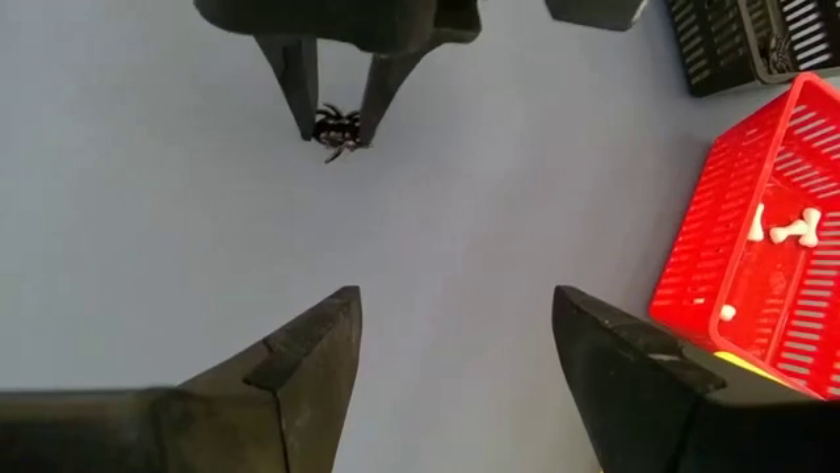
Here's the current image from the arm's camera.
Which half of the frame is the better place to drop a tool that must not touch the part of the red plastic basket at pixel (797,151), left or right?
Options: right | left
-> left
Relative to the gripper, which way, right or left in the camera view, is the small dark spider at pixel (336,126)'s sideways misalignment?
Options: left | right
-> left
